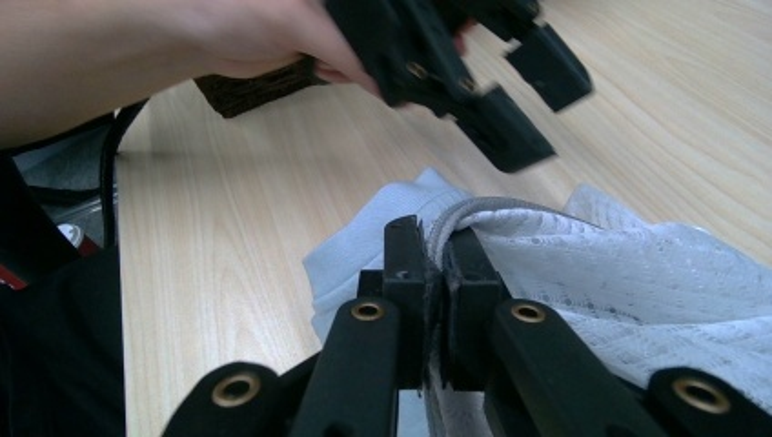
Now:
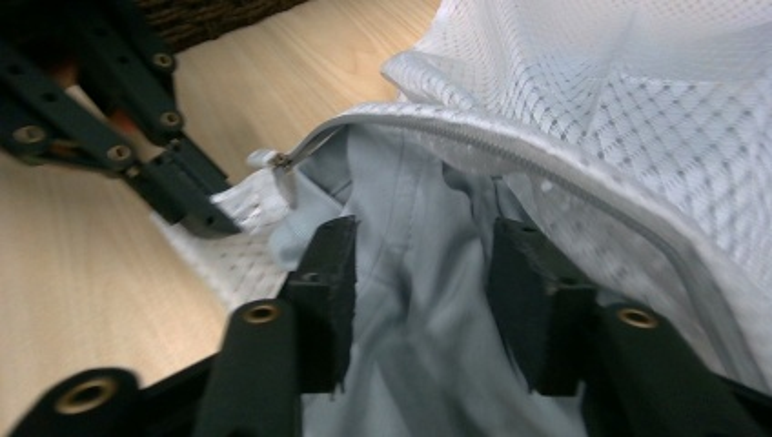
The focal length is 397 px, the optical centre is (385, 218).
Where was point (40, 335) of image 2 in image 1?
[181, 301]
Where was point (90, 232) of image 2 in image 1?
[216, 231]
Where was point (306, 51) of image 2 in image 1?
hidden
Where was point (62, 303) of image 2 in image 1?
[195, 280]
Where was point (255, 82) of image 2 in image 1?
[343, 122]
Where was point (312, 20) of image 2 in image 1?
hidden
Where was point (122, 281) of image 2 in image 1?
[235, 269]
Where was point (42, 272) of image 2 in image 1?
[184, 257]
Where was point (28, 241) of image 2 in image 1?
[176, 234]
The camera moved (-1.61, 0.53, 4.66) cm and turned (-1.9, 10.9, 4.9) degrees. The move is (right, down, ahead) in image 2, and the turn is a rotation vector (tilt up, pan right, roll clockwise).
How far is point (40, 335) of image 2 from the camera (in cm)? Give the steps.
In image 1: (181, 301)
Lens distortion: small
Without the rotation = (181, 301) rotated by (1.9, -10.9, -4.9) degrees = (85, 320)
Parallax in x = 85 − 40 = 45 px
Pixels from centre = 85 − 385 = -300 px
Depth = (focal length × move right − pixels from centre × move ahead) / parallax = (397 × (-1.61) − (-300) × 4.66) / 45 = (-639.17 − (-1398)) / 45 = 758.83 / 45 = 16.9 cm
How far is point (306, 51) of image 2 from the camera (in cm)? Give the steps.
In image 1: hidden, so can't triangulate
Depth by eye ≈ 26.2 cm
